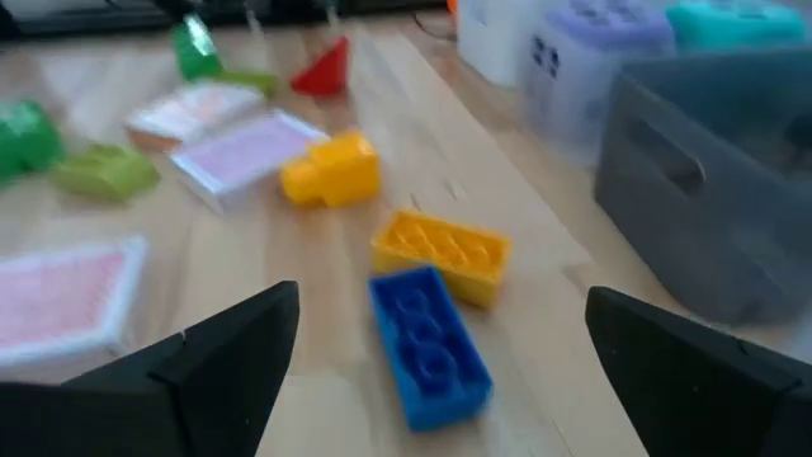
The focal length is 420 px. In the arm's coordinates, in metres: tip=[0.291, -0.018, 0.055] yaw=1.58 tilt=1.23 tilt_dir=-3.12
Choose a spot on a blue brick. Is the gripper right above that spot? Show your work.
Blue brick: pixel (444, 381)
Going straight down, the gripper lands at: (441, 406)
Gap right in the picture ≈ 0.001 m
Gap up in the picture ≈ 0.008 m
Picture right, in the arm's axes = (cos(yaw), sin(yaw)) = (cos(1.58), sin(1.58)) = (-0.009, 1.000)
Picture up, in the arm's axes = (-sin(yaw), cos(yaw)) = (-1.000, -0.009)
Move = gap right × picture right + gap up × picture up = 0.001 × (-0.009, 1.000) + 0.008 × (-1.000, -0.009) = (-0.008, 0.001) m
New position = tip + move = (0.291, -0.018) + (-0.008, 0.001) = (0.283, -0.017) m
Length of the move = √((-0.008)² + 0.001²) = 0.008 m
Lined up (within 0.02 m)? 0.008 < 0.02, so yes
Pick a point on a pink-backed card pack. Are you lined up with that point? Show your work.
Pink-backed card pack: pixel (226, 163)
Going straight down, the gripper lands at: (441, 406)
Gap right in the picture ≈ -0.132 m
Gap up in the picture ≈ 0.165 m
Picture right, in the arm's axes = (cos(yaw), sin(yaw)) = (cos(1.58), sin(1.58)) = (-0.009, 1.000)
Picture up, in the arm's axes = (-sin(yaw), cos(yaw)) = (-1.000, -0.009)
Move = gap right × picture right + gap up × picture up = -0.132 × (-0.009, 1.000) + 0.165 × (-1.000, -0.009) = (-0.164, -0.133) m
New position = tip + move = (0.291, -0.018) + (-0.164, -0.133) = (0.127, -0.151) m
Length of the move = √((-0.164)² + (-0.133)²) = 0.211 m
Lined up (within 0.02 m)? 0.211 ≥ 0.02, so no
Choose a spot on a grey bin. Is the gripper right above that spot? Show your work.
Grey bin: pixel (703, 179)
Going straight down, the gripper lands at: (441, 406)
Gap right in the picture ≈ 0.113 m
Gap up in the picture ≈ 0.076 m
Picture right, in the arm's axes = (cos(yaw), sin(yaw)) = (cos(1.58), sin(1.58)) = (-0.009, 1.000)
Picture up, in the arm's axes = (-sin(yaw), cos(yaw)) = (-1.000, -0.009)
Move = gap right × picture right + gap up × picture up = 0.113 × (-0.009, 1.000) + 0.076 × (-1.000, -0.009) = (-0.077, 0.112) m
New position = tip + move = (0.291, -0.018) + (-0.077, 0.112) = (0.214, 0.094) m
Length of the move = √((-0.077)² + 0.112²) = 0.136 m
Lined up (within 0.02 m)? 0.136 ≥ 0.02, so no
